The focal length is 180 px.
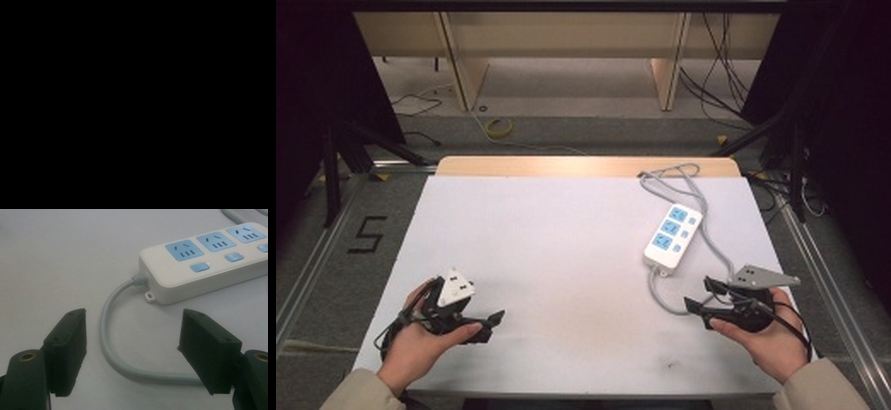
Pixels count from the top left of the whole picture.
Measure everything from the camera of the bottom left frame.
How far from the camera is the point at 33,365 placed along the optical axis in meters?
0.059

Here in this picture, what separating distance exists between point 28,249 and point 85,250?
9.2 cm

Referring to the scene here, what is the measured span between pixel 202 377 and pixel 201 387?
8.0 cm

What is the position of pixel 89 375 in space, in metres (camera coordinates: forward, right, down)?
(0.156, -0.039, 0.058)

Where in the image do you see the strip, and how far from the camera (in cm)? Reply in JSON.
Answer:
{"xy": [212, 259], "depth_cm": 20.4}

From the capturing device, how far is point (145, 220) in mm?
319

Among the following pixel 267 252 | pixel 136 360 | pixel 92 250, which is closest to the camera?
pixel 136 360

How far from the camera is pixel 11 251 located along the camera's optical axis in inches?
10.59

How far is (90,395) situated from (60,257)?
20.0 centimetres

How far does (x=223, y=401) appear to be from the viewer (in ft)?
0.477

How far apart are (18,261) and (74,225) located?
11.9cm

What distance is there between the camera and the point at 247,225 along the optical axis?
245 mm

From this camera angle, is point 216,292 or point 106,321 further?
point 216,292

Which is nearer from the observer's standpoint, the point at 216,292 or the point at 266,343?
the point at 266,343

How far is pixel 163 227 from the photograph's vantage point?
302 millimetres

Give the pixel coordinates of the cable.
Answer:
(104, 336)

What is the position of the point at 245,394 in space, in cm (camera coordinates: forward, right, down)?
(6.6, 3.8, 2.9)

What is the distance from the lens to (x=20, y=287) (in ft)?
0.729

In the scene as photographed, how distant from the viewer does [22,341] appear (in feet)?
0.578
